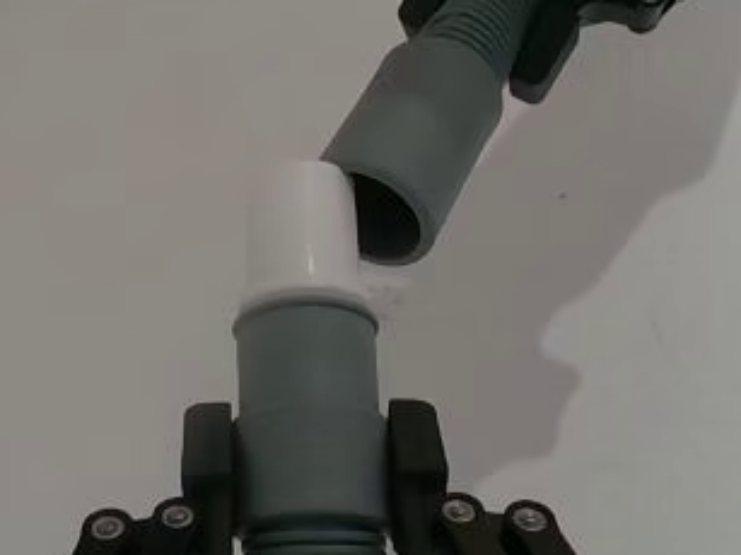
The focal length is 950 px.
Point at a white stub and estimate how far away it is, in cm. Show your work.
Position in the image: (302, 232)
Endpoints: (247, 240), (356, 234)
Apparent size = √((356 − 247)² + (240 − 234)²) = 109 px
True size ≈ 2.0 cm
Depth = focal length × true size / apparent size = 950 × 2.0 / 109 = 17.4 cm
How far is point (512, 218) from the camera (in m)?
0.36
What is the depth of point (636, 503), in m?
0.29
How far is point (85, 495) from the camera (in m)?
0.34
